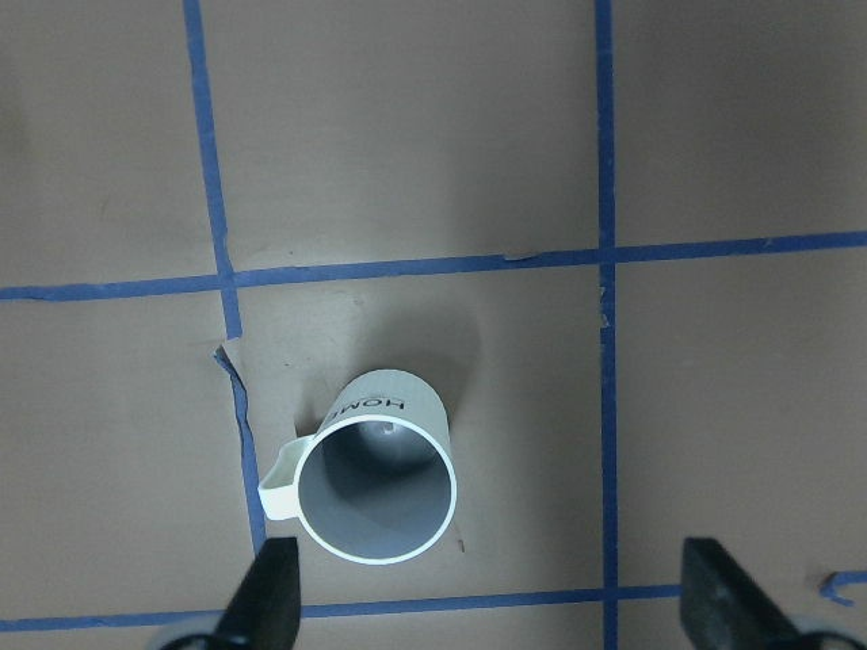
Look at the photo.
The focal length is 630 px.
distance from camera to the cup located at column 369, row 484? (in cm) Tell me briefly.
Roughly 38.6 centimeters from the viewpoint.

Please say if the cup located at column 369, row 484 is on the left or right of the tool. Answer in a sentence.
For the cup located at column 369, row 484, it's left.

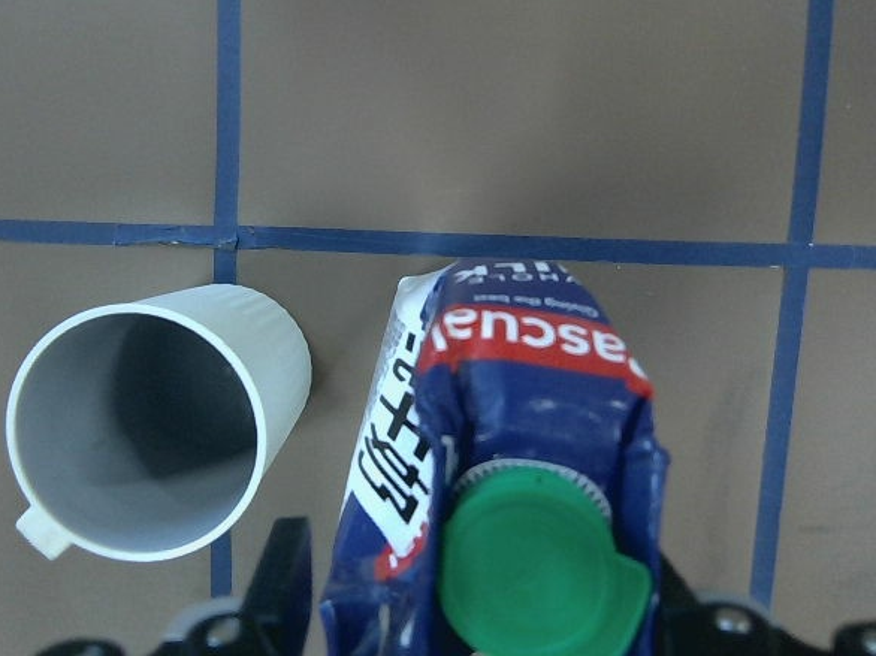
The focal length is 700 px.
distance from camera to the cup located at column 153, row 408? (in cm) Tell me briefly.
Roughly 29.9 centimeters from the viewpoint.

Please say if the cup located at column 153, row 408 is on the left or right of the tool. Answer in a sentence.
For the cup located at column 153, row 408, it's left.

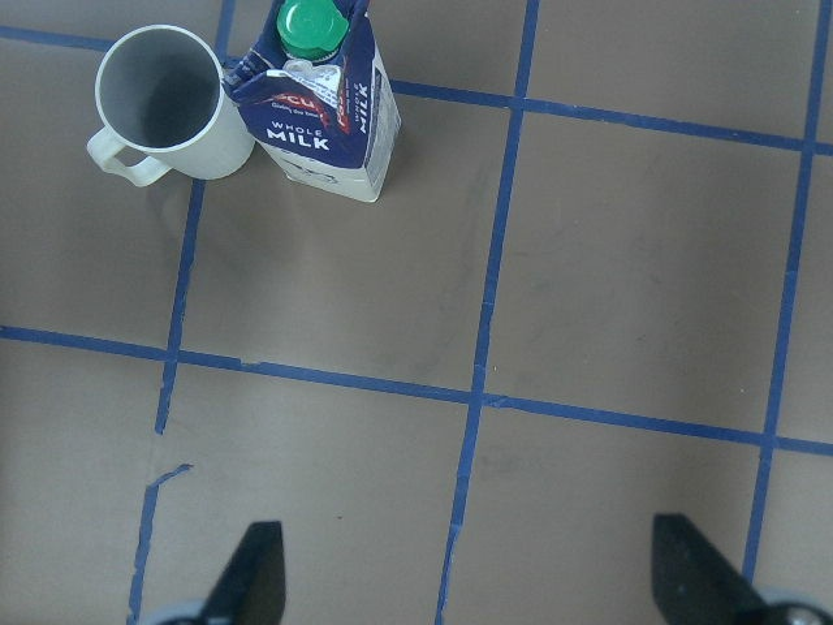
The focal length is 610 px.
distance from camera to the cup located at column 163, row 104? (in cm) Tell me briefly.
Roughly 46.1 centimeters from the viewpoint.

Please say if the cup located at column 163, row 104 is on the left or right of the tool. Answer in a sentence.
For the cup located at column 163, row 104, it's left.

